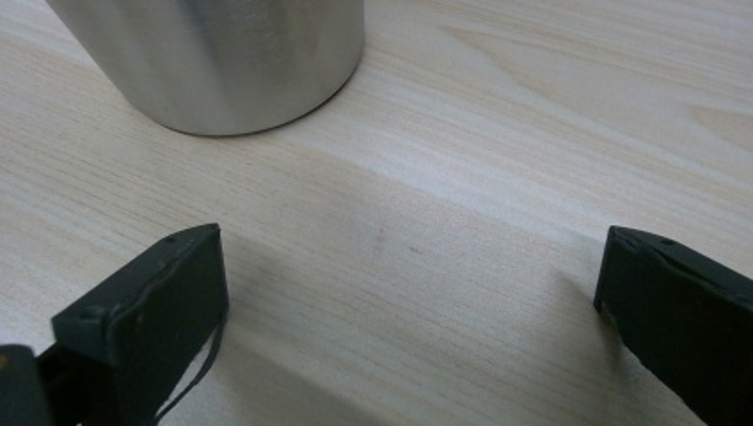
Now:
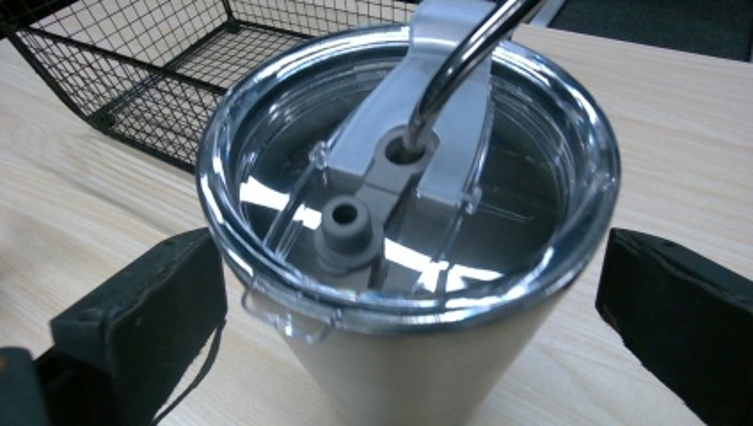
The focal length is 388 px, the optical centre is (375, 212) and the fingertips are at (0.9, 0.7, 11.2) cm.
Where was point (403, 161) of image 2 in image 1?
out of view
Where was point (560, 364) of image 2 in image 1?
[475, 47]
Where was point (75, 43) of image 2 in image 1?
out of view
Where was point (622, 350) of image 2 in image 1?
[566, 31]
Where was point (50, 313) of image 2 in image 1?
out of view
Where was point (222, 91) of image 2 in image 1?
out of view
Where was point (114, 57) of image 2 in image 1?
out of view
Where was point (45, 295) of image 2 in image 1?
out of view
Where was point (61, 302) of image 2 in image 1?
out of view
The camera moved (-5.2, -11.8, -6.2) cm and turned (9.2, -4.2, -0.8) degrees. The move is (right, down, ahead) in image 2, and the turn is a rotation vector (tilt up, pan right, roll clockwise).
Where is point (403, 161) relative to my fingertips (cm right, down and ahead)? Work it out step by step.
Same point in image 1: out of view, so can't triangulate
Depth ≈ 9.5 cm
Right of the camera = (x - centre x) · depth / focal length = (403 - 375) · 9.5 / 388 = 0.7 cm
Down from the camera = (y - centre y) · depth / focal length = (161 - 212) · 9.5 / 388 = -1.2 cm
From the fingertips = (right, down, depth) - fingertips = (0.7, -1.2, 9.5) - (0.9, 0.7, 11.2) = (-0.2, -1.9, -1.7) cm
Between the fingers? no
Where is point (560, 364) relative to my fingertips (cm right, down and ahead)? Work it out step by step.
Same point in image 1: (475, 47)
Lens distortion: small
Corrected for the turn = (475, 47) rotated by (-9.2, 4.2, 0.8) degrees = (502, 115)
Disparity in y = 115 - 364 = -249 px
Pixels from centre = 115 - 212 = -97 px
Depth = (focal length · move down - pixels from centre · move ahead) / disparity = (388 · (-11.8) - (-97) · (-6.2)) / (-249) = (-4578.4 - 601.4) / (-249) = -5179.8 / (-249) = 20.8 cm
Right of the camera ≈ 10.0 cm
Down from the camera ≈ 8.3 cm
From the fingertips = (right, down, depth) - fingertips = (10.0, 8.3, 20.8) - (0.9, 0.7, 11.2) = (9.1, 7.6, 9.6) cm
Between the fingers? no
